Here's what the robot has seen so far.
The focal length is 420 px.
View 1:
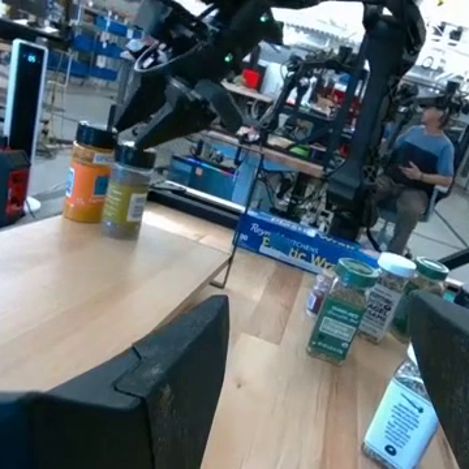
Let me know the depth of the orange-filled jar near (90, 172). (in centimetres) The depth is 47.2 centimeters.
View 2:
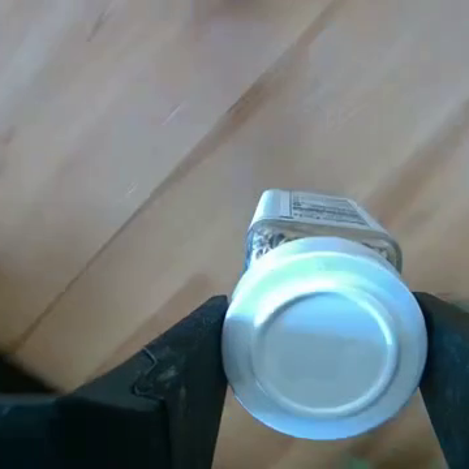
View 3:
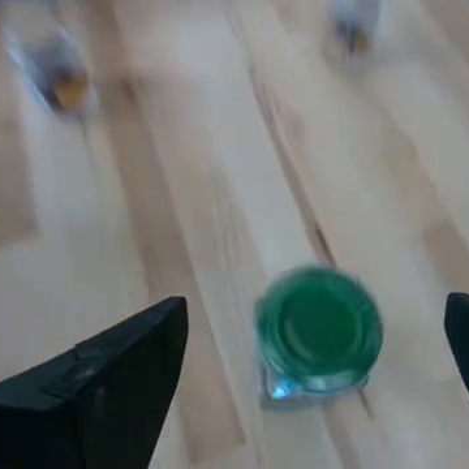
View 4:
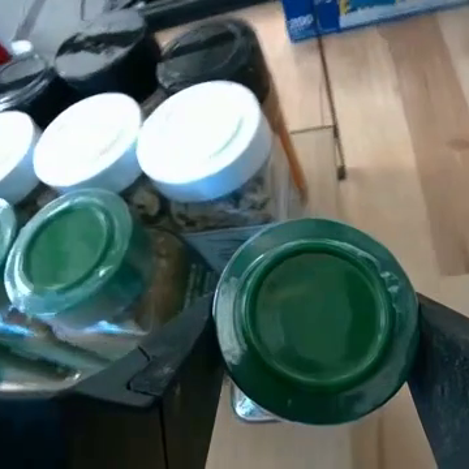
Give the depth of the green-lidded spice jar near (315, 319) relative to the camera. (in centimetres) Approximately 8.5 centimeters.
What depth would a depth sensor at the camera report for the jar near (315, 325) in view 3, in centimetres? The camera is 14.6 centimeters from the jar near (315, 325) in view 3.
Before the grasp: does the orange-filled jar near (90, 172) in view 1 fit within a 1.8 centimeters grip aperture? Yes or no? No.
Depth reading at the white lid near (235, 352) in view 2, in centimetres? The camera is 8.8 centimeters from the white lid near (235, 352) in view 2.
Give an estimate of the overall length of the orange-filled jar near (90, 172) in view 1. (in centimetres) It's 11.1 centimeters long.
